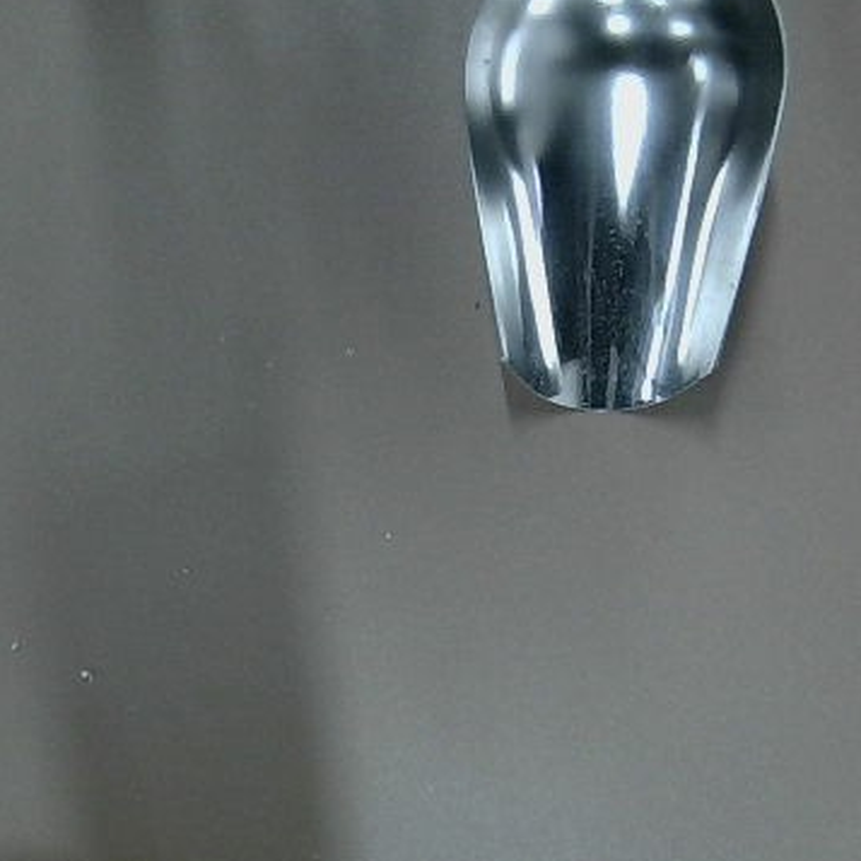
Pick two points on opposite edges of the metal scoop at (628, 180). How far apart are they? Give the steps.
Physical size: about 9.1 cm
Endpoints: (476, 180), (765, 180)
Size in pixels = 765 - 476 = 289 px
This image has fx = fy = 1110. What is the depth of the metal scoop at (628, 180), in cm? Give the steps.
Distance = focal length * physical size / size in pixels = 1110 * 9.1 / 289 = 35.0 cm
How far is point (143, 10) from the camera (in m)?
0.376
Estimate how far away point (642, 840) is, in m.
0.378
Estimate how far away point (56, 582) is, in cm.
38.4
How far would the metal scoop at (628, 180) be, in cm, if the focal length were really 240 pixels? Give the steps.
Distance = focal length * physical size / size in pixels = 240 * 9.1 / 289 = 7.6 cm
